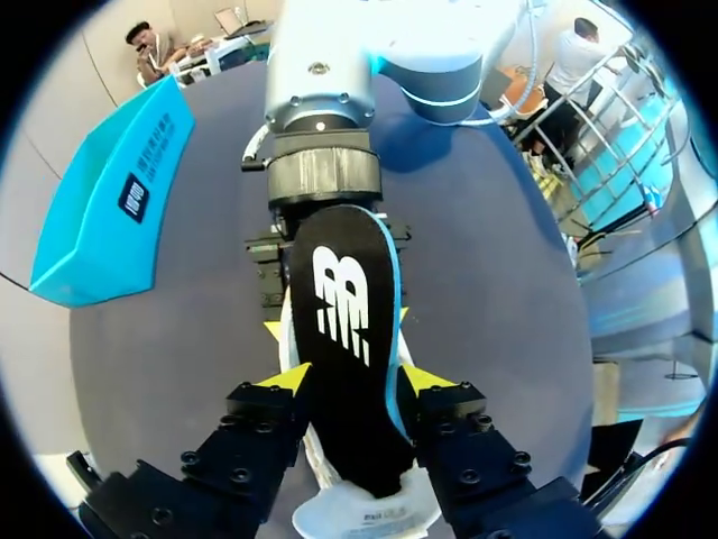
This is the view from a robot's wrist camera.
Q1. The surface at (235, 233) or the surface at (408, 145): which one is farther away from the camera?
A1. the surface at (408, 145)

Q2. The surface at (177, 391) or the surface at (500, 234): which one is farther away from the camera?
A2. the surface at (500, 234)

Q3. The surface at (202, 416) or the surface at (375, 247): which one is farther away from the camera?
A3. the surface at (202, 416)

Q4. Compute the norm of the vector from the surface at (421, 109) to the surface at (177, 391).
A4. 44.6 cm

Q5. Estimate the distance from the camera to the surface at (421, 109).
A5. 22.6 cm

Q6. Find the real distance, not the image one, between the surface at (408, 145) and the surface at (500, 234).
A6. 19.0 cm

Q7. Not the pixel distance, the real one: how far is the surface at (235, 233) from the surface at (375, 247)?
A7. 22.5 cm

